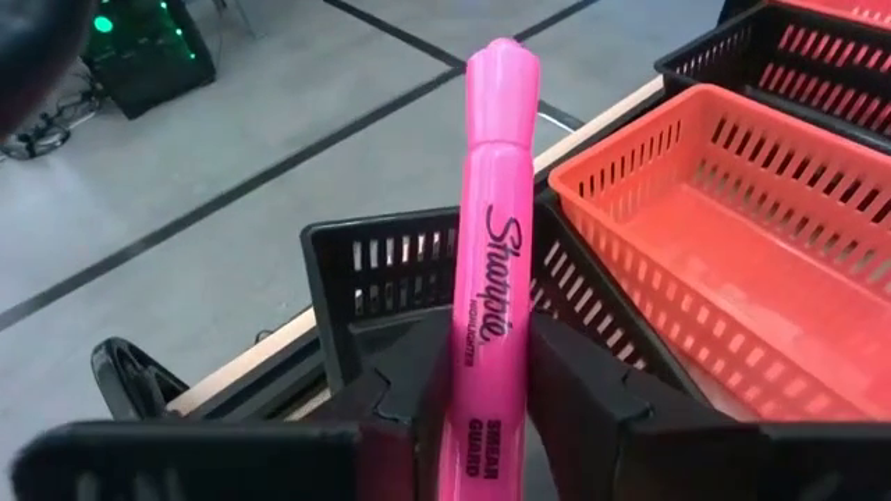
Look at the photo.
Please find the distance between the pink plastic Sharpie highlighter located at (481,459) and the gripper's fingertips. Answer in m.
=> 0.030
